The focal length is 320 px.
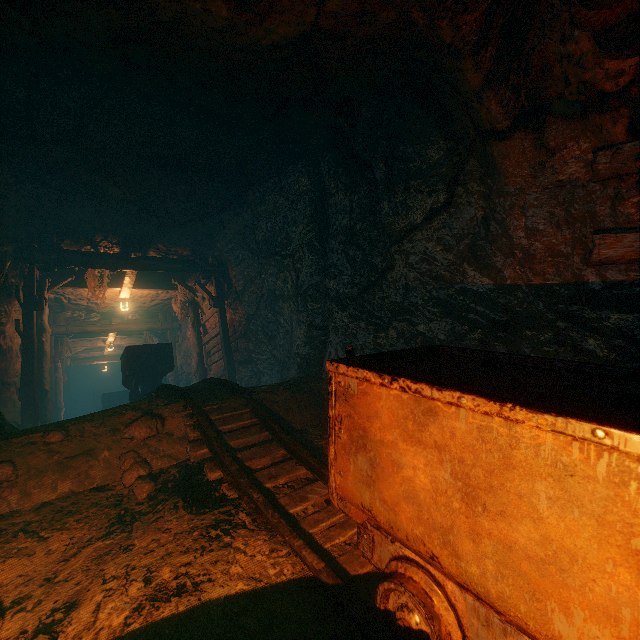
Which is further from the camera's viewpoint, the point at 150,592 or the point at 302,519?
the point at 302,519

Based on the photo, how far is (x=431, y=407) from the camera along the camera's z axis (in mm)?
1184

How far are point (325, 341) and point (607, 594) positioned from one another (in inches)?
211

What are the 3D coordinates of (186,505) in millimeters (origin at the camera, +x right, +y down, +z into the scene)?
(-1116, 1551, 2676)

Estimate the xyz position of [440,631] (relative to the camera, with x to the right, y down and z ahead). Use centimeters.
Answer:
(50, 131, 134)

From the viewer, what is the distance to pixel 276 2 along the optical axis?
2.91 meters

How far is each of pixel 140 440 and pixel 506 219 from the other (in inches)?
184

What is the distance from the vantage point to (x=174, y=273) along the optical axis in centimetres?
1084

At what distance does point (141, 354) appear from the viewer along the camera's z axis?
7.85 meters

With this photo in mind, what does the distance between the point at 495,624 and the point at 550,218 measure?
342cm

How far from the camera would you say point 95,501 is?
2816 millimetres

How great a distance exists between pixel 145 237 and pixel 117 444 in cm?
664

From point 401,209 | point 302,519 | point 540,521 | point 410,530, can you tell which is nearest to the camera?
point 540,521

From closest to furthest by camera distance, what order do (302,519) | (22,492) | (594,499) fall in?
1. (594,499)
2. (302,519)
3. (22,492)

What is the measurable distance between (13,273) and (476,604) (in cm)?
911

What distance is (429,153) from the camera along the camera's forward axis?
4301mm

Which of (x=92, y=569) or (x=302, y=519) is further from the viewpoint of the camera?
(x=302, y=519)

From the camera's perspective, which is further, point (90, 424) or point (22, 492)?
point (90, 424)

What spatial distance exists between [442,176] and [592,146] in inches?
63.7

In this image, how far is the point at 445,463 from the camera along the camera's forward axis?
1.15 m

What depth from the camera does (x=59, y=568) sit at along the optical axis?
6.86 feet

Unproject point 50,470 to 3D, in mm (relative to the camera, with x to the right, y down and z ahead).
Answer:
(-2482, 1386, 2947)

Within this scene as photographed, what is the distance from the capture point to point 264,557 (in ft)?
6.93
